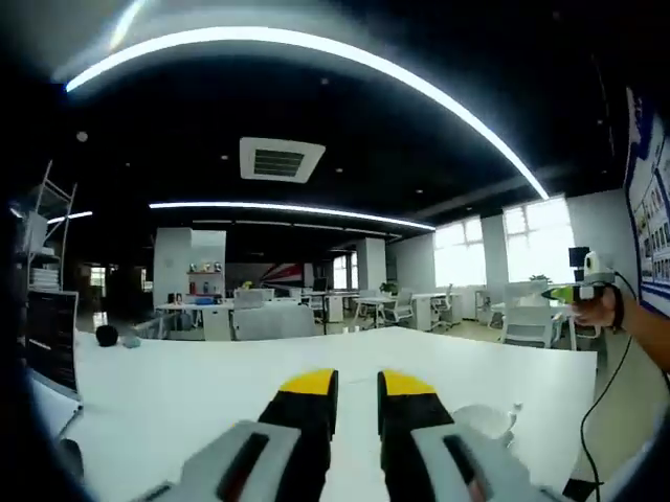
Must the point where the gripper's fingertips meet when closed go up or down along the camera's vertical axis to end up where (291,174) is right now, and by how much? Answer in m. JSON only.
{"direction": "up", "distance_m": 1.359}

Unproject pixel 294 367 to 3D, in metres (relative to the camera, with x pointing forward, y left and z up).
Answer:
(0.685, 0.187, -0.332)

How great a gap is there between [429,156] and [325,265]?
409.2 cm

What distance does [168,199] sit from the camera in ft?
9.523

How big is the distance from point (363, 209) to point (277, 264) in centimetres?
258.2

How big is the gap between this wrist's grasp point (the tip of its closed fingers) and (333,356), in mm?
755

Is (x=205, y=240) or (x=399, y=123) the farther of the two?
(x=205, y=240)

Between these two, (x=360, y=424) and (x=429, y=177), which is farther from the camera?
(x=429, y=177)

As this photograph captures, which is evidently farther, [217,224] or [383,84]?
[217,224]

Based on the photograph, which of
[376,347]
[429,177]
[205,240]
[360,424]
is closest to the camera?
[360,424]

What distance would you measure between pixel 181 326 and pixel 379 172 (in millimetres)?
4704

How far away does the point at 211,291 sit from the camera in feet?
11.707

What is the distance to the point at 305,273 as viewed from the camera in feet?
18.896

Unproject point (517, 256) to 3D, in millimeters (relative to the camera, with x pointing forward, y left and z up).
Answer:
(3908, -3750, 294)

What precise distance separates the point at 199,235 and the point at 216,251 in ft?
1.643

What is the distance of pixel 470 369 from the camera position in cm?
55.8

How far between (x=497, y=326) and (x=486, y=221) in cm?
253.2

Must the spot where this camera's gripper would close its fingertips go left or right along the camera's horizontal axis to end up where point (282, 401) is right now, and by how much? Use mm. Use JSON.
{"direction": "left", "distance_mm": 25}

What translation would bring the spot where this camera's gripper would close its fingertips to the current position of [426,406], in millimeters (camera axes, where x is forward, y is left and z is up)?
(-53, -33, -3)

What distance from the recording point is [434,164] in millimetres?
2876

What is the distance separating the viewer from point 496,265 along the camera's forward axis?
439.4 centimetres

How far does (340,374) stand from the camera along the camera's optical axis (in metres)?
0.631

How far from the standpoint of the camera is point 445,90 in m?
1.330

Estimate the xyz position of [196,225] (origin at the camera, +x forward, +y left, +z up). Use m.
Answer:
(4.600, 3.932, 1.142)

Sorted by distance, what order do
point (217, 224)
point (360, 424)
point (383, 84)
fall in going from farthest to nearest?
point (217, 224)
point (383, 84)
point (360, 424)

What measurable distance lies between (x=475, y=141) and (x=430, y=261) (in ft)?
13.439

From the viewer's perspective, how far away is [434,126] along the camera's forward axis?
2027mm
